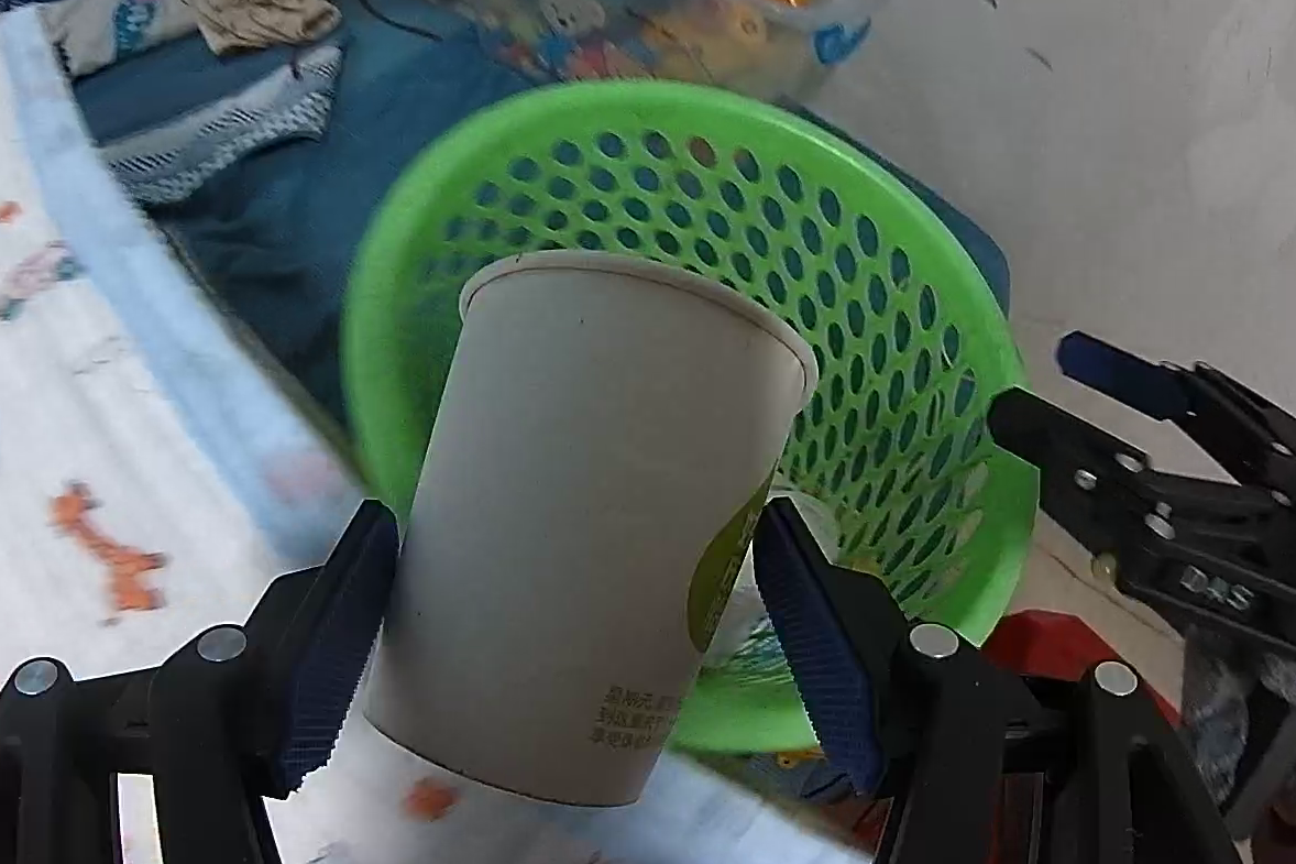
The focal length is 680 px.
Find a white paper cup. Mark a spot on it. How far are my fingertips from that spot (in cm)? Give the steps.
Where the fingertips would meet: at (569, 515), depth ≈ 13.1 cm
White paper cup: at (618, 406), depth ≈ 9.6 cm
Forward = object depth − fingertip depth = 9.6 − 13.1 = -3.5 cm
Right of the fingertips ≈ 0.7 cm
Down from the fingertips ≈ -2.5 cm
Total distance = √(forward² + right² + down²) = √((-3.5)² + 0.7² + (-2.5)²) = 4.4 cm
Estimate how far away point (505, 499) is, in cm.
9.5
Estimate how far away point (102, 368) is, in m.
0.189
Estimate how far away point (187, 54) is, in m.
0.740
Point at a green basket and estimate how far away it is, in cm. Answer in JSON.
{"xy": [698, 177], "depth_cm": 32.6}
